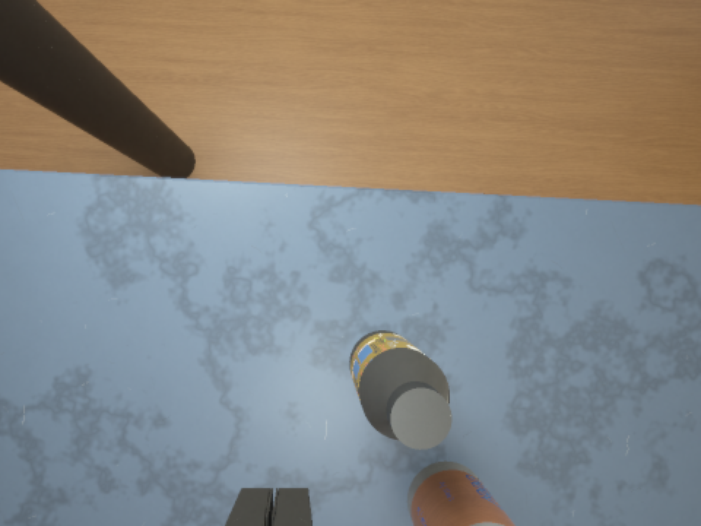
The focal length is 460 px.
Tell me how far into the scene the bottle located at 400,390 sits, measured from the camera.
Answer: approximately 23.0cm
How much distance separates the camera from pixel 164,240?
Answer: approximately 34.2cm
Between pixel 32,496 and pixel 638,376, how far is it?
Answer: approximately 47.3cm
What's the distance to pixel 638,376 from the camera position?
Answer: approximately 36.9cm
